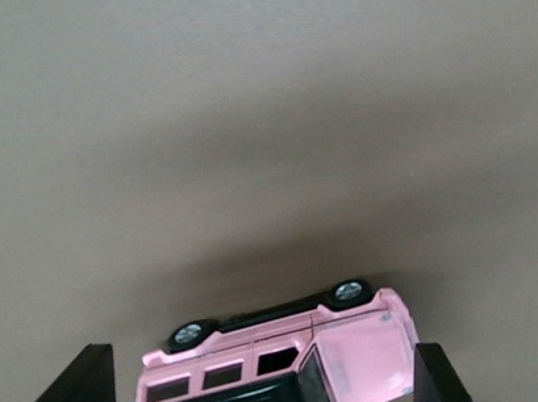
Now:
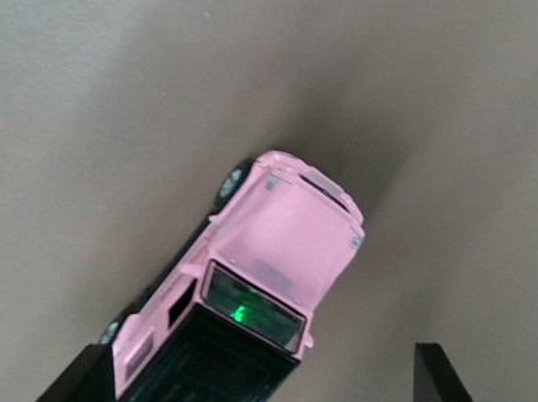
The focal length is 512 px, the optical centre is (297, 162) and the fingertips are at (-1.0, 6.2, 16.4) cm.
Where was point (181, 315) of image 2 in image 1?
[276, 372]
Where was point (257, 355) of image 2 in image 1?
out of view
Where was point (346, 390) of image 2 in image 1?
out of view
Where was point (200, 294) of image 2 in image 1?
[298, 367]
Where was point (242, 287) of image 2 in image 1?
[319, 374]
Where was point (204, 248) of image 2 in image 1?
[310, 328]
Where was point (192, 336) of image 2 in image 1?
[275, 393]
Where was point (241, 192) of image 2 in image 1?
[358, 309]
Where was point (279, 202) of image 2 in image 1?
[380, 334]
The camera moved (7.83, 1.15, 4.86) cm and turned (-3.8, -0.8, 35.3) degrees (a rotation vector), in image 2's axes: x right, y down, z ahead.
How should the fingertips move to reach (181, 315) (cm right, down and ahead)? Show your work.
Same point in image 1: (276, 372)
Lens distortion: small
Without the rotation = (276, 372) rotated by (3.8, 0.8, -35.3) degrees = (396, 308)
Parallax in x = 396 − 181 = 215 px
Pixels from centre = 396 − 297 = 99 px
Depth = (focal length × move right − pixels from centre × move ahead) / parallax = (512 × 7.83 − 99 × 4.86) / 215 = (4008.96 − 481.14) / 215 = 3527.82 / 215 = 16.4 cm
Right of the camera = (x − centre x) × depth / focal length = (181 − 297) × 16.4 / 512 = -3.7 cm
Down from the camera = (y − centre y) × depth / focal length = (315 − 162) × 16.4 / 512 = 4.9 cm
Offset = (right, down, depth) − fingertips = (-3.7, 4.9, 16.4) − (-1.0, 6.2, 16.4) = (-2.7, -1.3, 0.0) cm
Is that point where the fingertips would close? maybe
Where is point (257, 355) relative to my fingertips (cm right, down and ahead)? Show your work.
Same point in image 1: out of view, so can't triangulate
Depth ≈ 16.6 cm
Right of the camera = (x − centre x) × depth / focal length = (257 − 297) × 16.6 / 512 = -1.3 cm
Down from the camera = (y − centre y) × depth / focal length = (355 − 162) × 16.6 / 512 = 6.3 cm
Offset = (right, down, depth) − fingertips = (-1.3, 6.3, 16.6) − (-1.0, 6.2, 16.4) = (-0.3, 0.1, 0.2) cm
Is that point where the fingertips would close? yes
